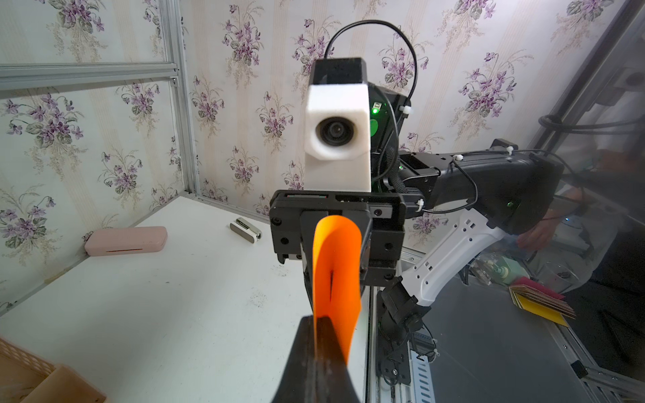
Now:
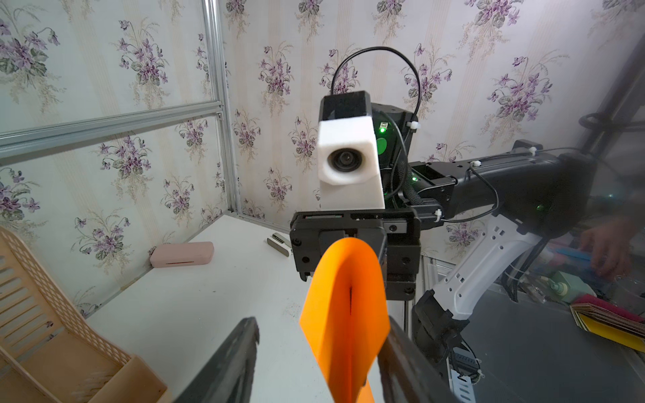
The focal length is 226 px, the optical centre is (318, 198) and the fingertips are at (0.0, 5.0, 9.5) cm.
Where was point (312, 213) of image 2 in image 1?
[294, 192]
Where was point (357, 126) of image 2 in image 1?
[351, 93]
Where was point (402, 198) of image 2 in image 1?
[387, 185]
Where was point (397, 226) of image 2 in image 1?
[382, 211]
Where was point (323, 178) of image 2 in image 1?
[309, 151]
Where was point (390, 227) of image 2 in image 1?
[375, 211]
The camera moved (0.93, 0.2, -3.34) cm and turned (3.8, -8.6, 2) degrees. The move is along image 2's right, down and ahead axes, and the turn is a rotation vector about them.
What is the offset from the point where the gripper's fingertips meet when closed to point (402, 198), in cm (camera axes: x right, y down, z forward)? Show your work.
Same point in image 1: (387, 185)
Lens distortion: small
Without the rotation = (387, 185) rotated by (-3.8, 8.6, -2) degrees = (426, 197)
Shift in x = 426 - 402 = 24 px
Pixels from centre = 426 - 318 = 108 px
Depth = (focal length × move right - pixels from centre × move ahead) / shift = (226 × 0.93 - 108 × (-3.34)) / 24 = (210.18 - (-360.72)) / 24 = 570.9 / 24 = 23.8 cm
Right of the camera = (x - centre x) × depth / focal length = (402 - 318) × 23.8 / 226 = 8.8 cm
Down from the camera = (y - centre y) × depth / focal length = (198 - 198) × 23.8 / 226 = 0.0 cm
Offset = (right, down, depth) - fingertips = (8.8, 0.0, 23.8) - (0.0, 5.0, 9.5) = (8.8, -5.0, 14.3) cm
Is that point where the fingertips would close? no
